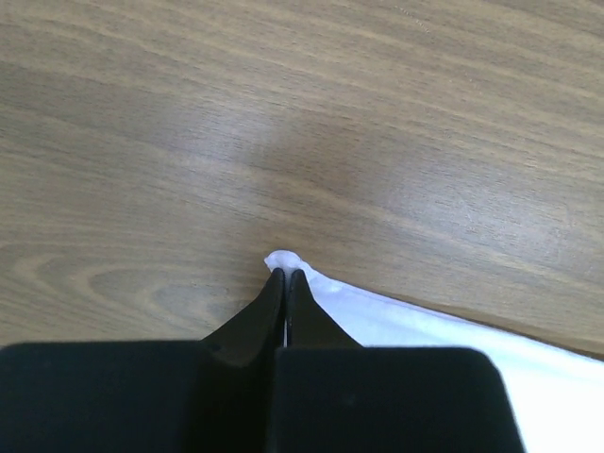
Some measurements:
- What's the 3D distance point x=107, y=314 to point x=501, y=259? Roughly is fine.
- 168 millimeters
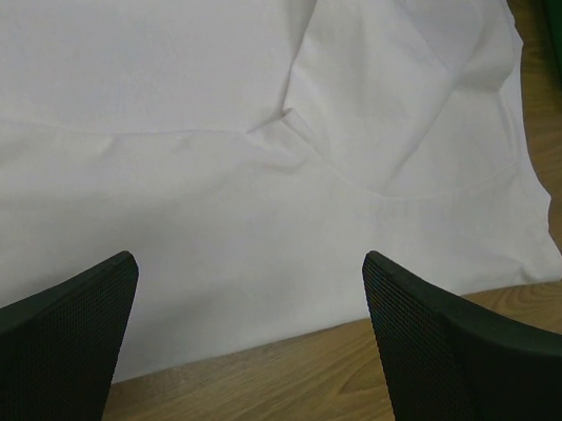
- What's the 3D distance point x=320, y=183 to point x=432, y=233? Roughly is fine.
- 100 millimeters
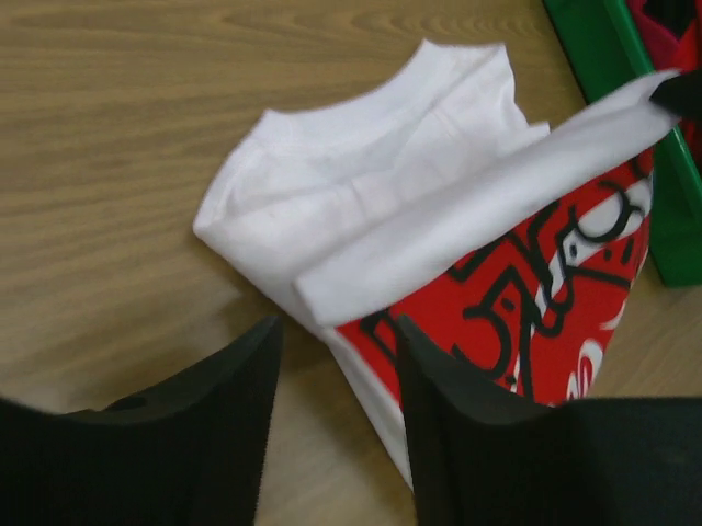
- What's the 3D distance point x=418, y=431 to point x=112, y=367? Roughly is fine.
- 144 millimeters
